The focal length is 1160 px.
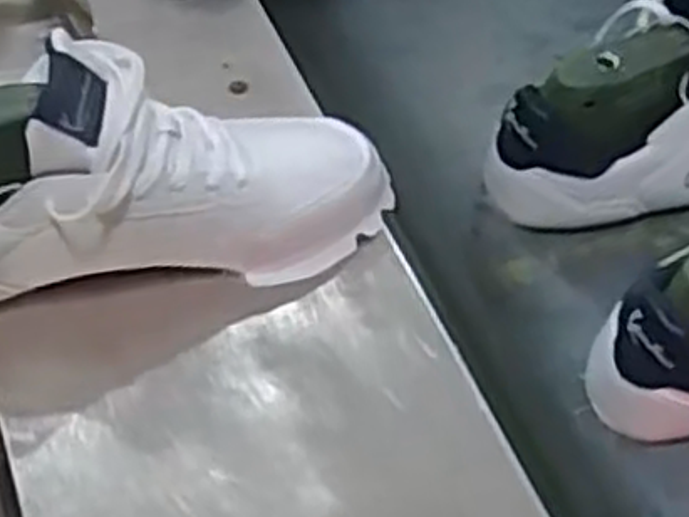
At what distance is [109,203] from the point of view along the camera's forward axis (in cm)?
56.9

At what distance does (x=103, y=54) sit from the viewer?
0.600 meters

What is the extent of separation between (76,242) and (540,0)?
0.467 meters

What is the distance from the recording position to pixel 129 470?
0.569 meters

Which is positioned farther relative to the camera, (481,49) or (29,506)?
(481,49)

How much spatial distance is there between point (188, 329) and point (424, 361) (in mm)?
141

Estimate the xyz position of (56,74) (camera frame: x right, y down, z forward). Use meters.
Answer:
(-0.138, -0.088, 0.552)

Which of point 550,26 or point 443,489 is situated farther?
point 550,26

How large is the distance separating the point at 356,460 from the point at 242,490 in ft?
0.201

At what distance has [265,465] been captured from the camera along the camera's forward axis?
0.582 m

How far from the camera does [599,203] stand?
2.372ft

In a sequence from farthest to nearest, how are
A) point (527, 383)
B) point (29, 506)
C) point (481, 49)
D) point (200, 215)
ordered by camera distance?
point (481, 49)
point (527, 383)
point (200, 215)
point (29, 506)

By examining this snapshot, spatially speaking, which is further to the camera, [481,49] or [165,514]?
[481,49]

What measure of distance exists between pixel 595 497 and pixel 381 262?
173 millimetres

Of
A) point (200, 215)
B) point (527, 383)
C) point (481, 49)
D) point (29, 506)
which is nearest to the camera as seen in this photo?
point (29, 506)

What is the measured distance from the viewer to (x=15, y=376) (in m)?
0.662

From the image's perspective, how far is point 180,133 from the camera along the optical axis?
597 mm

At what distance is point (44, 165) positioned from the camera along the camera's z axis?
55.7 centimetres

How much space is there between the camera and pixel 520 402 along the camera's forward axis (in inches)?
26.25

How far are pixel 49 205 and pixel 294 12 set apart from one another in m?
0.323

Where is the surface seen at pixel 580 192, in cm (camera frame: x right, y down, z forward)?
(14.4, -4.0, 71.2)

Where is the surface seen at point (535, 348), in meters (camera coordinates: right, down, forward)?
(0.112, 0.052, 0.687)

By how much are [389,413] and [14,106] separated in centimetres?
24.5
